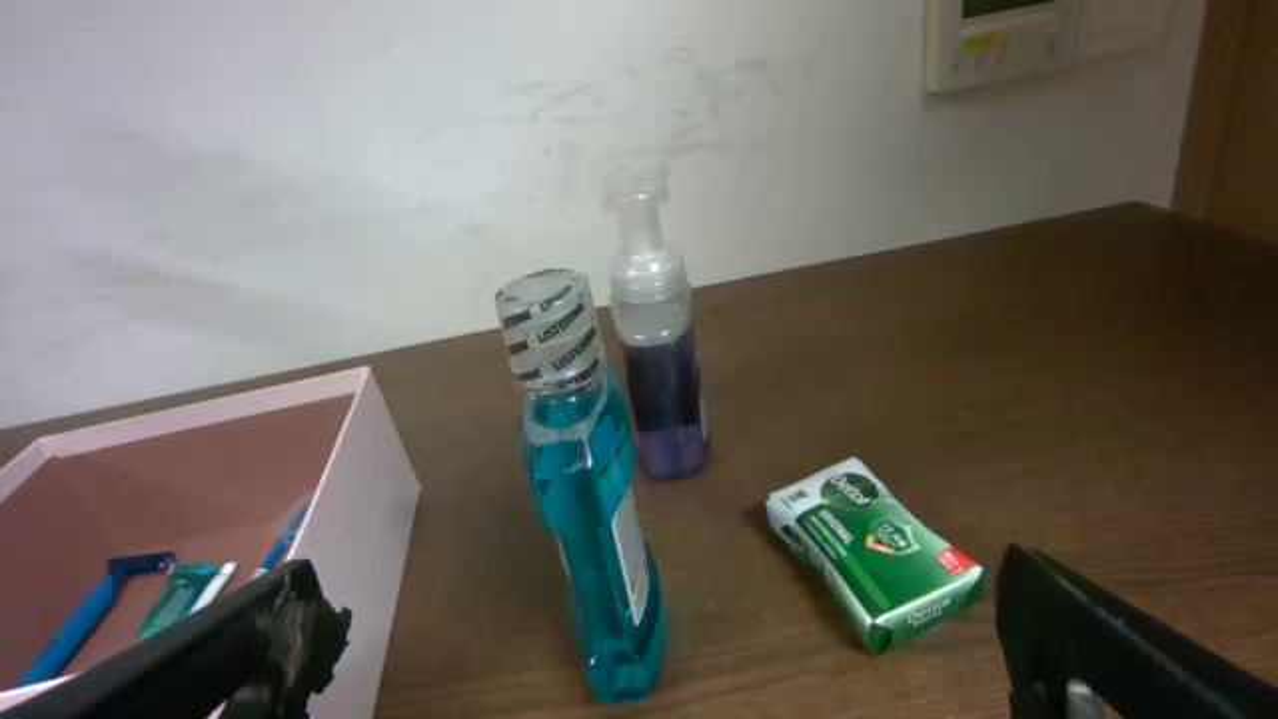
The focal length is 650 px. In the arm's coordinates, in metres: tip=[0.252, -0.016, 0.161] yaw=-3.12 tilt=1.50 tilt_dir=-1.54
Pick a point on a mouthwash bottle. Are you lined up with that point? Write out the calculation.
Mouthwash bottle: pixel (574, 428)
Where the gripper would land if lowered vertically: below the picture
Error right in the picture ≈ -0.027 m
Error up in the picture ≈ 0.109 m
Picture right, in the arm's axes = (cos(yaw), sin(yaw)) = (cos(-3.12), sin(-3.12)) = (-1.000, -0.022)
Picture up, in the arm's axes = (-sin(yaw), cos(yaw)) = (0.022, -1.000)
Move = error right × picture right + error up × picture up = -0.027 × (-1.000, -0.022) + 0.109 × (0.022, -1.000) = (0.029, -0.108) m
Goal = tip + move = (0.252, -0.016) + (0.029, -0.108) = (0.281, -0.124) m
Length of the move = √(0.029² + (-0.108)²) = 0.112 m
Lined up (within 0.02 m)? 0.112 ≥ 0.02, so no
